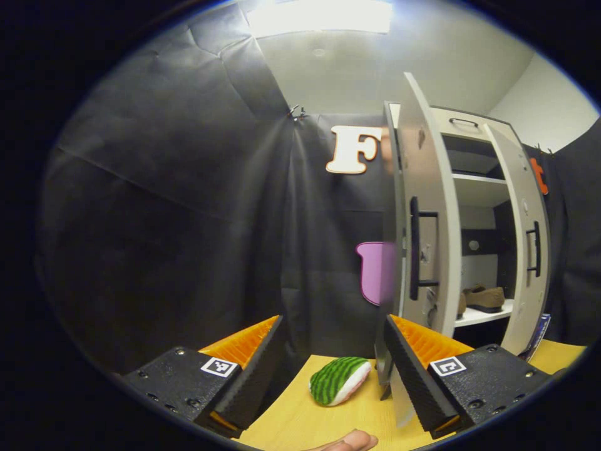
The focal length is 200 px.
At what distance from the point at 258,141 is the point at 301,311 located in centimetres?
69.6

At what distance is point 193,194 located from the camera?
340 millimetres

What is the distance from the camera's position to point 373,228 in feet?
2.43

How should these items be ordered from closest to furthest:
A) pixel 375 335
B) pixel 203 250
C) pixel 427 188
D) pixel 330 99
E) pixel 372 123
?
pixel 427 188 < pixel 203 250 < pixel 375 335 < pixel 372 123 < pixel 330 99

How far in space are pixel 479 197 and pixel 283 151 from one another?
789 millimetres

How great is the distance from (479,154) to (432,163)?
1.715 feet

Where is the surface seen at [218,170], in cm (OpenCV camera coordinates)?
(-18.8, -13.6, 40.7)

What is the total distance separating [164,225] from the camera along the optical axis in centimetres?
27.7

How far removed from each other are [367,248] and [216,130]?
0.67 m

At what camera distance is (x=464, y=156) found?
484 mm

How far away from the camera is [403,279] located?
0.36 m

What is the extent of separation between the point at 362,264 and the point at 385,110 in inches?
25.08

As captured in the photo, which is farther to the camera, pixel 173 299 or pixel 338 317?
pixel 338 317

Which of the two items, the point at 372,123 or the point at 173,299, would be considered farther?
the point at 372,123

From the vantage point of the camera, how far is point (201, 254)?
359 millimetres

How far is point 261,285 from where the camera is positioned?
58.2 cm

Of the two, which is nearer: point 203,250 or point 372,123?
point 203,250

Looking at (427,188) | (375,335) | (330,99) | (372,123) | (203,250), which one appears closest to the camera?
(427,188)

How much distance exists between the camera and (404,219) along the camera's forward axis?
15.17 inches

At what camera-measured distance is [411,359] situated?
0.07 metres

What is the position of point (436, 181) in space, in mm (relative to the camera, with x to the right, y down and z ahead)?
(167, -64, 204)

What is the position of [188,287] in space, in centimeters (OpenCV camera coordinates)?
(-21.1, 12.4, 30.9)

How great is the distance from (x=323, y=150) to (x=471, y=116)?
2.153ft
